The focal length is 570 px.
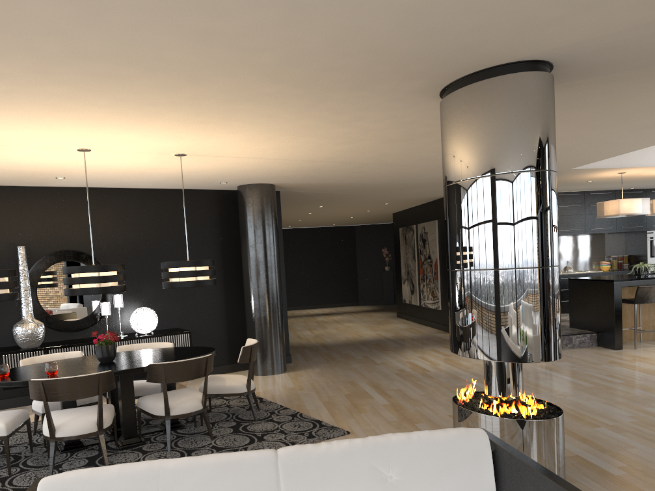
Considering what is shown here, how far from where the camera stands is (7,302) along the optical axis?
7.03 meters

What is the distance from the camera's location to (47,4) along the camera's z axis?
2514mm

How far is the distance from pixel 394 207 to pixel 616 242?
501 centimetres

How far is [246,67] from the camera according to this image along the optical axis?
3.41 m

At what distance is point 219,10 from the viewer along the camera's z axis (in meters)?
2.66

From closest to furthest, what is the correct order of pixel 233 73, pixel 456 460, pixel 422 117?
pixel 456 460 < pixel 233 73 < pixel 422 117

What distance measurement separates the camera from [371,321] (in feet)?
47.2

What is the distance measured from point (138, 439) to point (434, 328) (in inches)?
325

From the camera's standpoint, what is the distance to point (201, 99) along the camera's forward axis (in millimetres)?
3989

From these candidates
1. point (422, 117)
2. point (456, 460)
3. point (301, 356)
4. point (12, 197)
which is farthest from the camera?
point (301, 356)

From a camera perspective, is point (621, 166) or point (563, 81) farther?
point (621, 166)

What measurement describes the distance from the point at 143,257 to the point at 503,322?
5682 millimetres

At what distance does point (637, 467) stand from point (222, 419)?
379 cm

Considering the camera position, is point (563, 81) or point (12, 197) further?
point (12, 197)

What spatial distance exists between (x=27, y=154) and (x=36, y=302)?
2505 millimetres

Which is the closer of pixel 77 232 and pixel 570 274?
pixel 77 232

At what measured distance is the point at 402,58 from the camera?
341cm

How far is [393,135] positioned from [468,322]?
7.59 ft

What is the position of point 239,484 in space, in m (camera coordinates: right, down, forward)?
(-0.36, 0.99, 2.29)

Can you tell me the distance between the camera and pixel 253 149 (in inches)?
227

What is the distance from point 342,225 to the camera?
757 inches

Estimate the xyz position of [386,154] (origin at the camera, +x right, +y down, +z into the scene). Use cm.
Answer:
(65, -100, 648)

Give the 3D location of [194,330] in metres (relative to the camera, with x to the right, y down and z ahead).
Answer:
(-1.94, 1.23, 8.26)
